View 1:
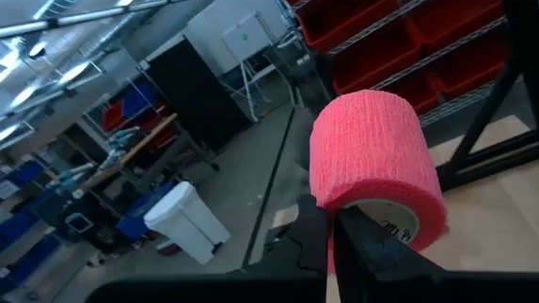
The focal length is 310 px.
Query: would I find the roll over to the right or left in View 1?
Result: right
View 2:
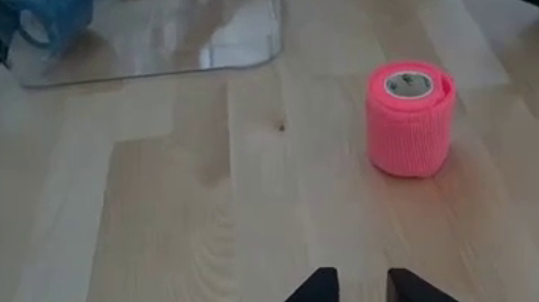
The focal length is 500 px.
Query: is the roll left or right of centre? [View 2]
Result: right
